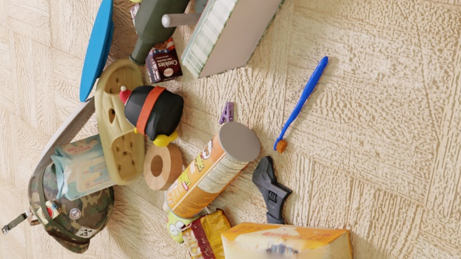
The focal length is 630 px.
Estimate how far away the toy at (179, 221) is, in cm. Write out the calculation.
Edge pixels: (163, 203), (192, 222)
True size across the line of sight ~ 6.6 cm
Apparent size = sqrt((192 - 163)**2 + (222 - 203)**2) = 35 px
Depth = focal length * true size / apparent size = 630 * 6.6 / 35 = 118.8 cm
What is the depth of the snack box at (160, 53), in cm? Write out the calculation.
Edge pixels: (138, 4), (158, 83)
True size across the line of sight ~ 14.8 cm
Apparent size = sqrt((158 - 138)**2 + (83 - 4)**2) = 81 px
Depth = focal length * true size / apparent size = 630 * 14.8 / 81 = 115.1 cm
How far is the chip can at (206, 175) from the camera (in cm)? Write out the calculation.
Edge pixels: (250, 128), (177, 215)
True size across the line of sight ~ 19.6 cm
Apparent size = sqrt((250 - 177)**2 + (215 - 128)**2) = 114 px
Depth = focal length * true size / apparent size = 630 * 19.6 / 114 = 108.3 cm
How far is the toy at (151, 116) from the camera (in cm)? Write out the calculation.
Edge pixels: (121, 101), (183, 101)
True size across the line of sight ~ 11.5 cm
Apparent size = 183 - 121 = 62 px
Depth = focal length * true size / apparent size = 630 * 11.5 / 62 = 116.9 cm
